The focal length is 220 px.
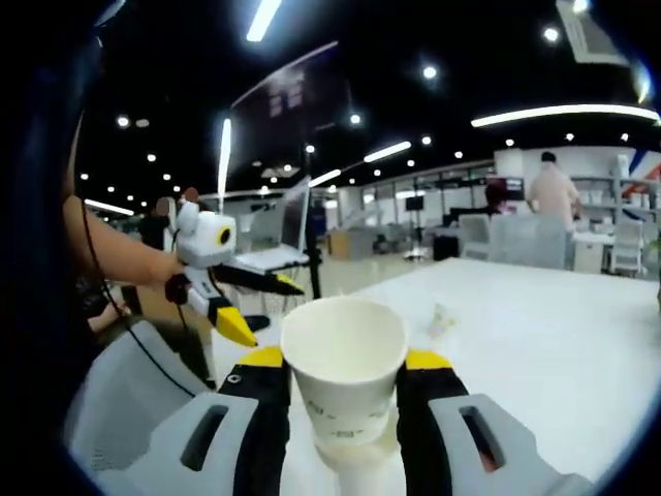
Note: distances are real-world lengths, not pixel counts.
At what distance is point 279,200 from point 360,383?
6.569 metres

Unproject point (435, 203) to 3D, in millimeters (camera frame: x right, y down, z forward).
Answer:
(2582, -1327, 5501)

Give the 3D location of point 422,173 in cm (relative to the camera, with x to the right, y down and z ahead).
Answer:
(226.4, -216.6, 547.7)

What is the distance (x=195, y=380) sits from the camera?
0.789 feet

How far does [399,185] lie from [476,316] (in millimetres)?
5779

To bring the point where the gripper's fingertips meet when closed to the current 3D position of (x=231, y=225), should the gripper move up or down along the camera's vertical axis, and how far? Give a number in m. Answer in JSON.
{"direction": "up", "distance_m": 0.089}

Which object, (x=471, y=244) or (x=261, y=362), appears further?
(x=471, y=244)

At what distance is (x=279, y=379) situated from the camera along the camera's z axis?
0.073 meters

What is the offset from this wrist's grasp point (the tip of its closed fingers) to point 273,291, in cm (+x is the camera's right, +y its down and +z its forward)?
(-11.7, 0.8, 20.0)

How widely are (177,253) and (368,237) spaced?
559.2 centimetres

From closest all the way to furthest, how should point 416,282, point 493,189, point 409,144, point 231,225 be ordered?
point 231,225 → point 416,282 → point 493,189 → point 409,144

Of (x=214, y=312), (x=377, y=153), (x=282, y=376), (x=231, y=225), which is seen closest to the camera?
(x=282, y=376)

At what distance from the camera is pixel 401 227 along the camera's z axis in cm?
577.0

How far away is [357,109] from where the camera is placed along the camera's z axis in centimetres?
301.7

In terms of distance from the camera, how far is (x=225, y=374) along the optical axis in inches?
12.43

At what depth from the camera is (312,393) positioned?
3.18 inches

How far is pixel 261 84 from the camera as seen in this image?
0.641 metres

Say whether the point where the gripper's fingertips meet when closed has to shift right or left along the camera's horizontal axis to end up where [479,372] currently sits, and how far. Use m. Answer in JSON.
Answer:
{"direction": "right", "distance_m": 0.215}

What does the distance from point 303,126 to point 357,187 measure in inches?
216.23

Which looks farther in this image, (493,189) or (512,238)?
(493,189)

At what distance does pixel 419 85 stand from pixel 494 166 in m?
3.310

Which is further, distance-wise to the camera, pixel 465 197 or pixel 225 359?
pixel 465 197

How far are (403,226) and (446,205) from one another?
1.373 metres

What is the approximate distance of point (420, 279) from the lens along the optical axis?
835 mm

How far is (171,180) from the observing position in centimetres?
434.8

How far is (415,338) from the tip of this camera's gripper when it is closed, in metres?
0.349

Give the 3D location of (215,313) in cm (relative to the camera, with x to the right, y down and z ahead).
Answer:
(-12.4, 6.1, 18.5)
